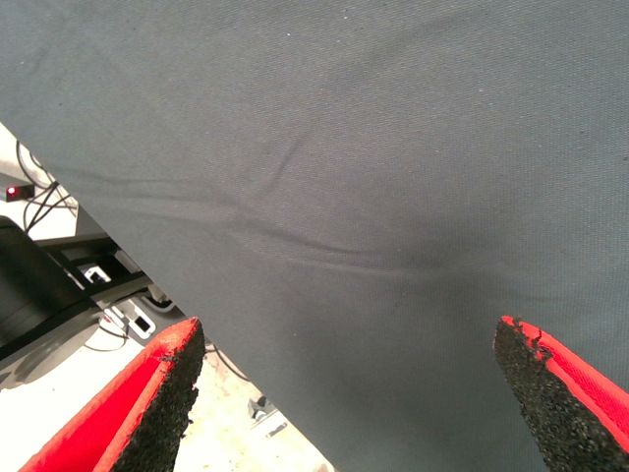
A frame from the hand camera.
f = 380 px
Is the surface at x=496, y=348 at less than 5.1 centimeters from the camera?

No

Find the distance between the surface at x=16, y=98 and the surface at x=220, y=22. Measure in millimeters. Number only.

117

